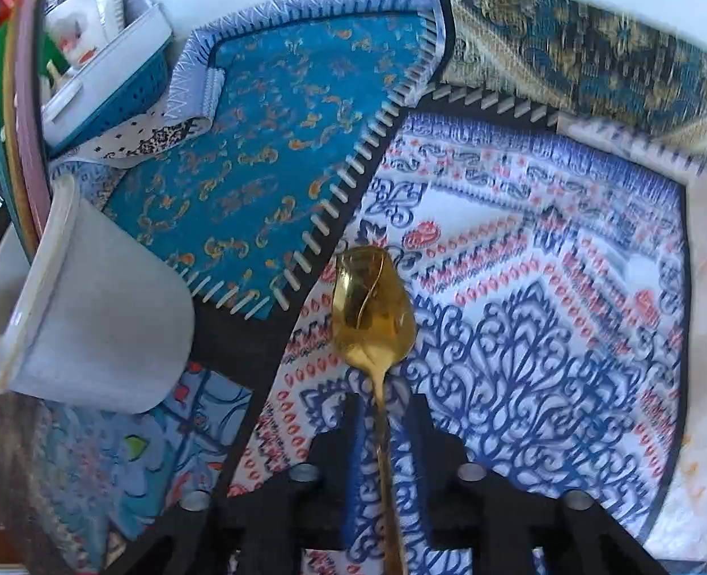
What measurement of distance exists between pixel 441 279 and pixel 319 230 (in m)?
0.060

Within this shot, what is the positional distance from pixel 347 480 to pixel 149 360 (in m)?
0.091

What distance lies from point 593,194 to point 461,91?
99mm

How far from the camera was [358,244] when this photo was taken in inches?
5.85

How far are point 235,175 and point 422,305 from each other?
0.449 ft

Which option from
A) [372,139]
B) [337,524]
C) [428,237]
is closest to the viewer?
[337,524]

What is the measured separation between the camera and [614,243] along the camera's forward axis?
0.389 ft

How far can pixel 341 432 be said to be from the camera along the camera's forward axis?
0.306ft

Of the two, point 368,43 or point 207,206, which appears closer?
point 207,206

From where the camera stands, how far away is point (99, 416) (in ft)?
0.499

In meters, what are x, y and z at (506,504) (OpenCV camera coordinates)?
(0.033, 0.047, 0.060)

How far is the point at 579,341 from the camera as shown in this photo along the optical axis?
4.25 inches

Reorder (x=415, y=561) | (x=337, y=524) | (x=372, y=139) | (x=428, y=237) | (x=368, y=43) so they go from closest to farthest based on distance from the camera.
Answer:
(x=337, y=524), (x=415, y=561), (x=428, y=237), (x=372, y=139), (x=368, y=43)

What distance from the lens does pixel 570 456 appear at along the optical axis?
0.304 ft

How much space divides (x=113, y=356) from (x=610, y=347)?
180mm

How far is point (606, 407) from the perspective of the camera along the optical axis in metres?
0.095

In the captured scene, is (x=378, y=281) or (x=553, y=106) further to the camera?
(x=553, y=106)

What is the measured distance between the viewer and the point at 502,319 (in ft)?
0.393

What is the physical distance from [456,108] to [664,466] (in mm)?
198

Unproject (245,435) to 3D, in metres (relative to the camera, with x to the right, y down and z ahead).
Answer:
(-0.044, 0.058, 0.127)

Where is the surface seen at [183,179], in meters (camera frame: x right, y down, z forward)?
(-0.115, -0.075, 0.210)

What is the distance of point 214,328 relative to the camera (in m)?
0.152

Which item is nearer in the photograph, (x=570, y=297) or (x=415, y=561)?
(x=415, y=561)
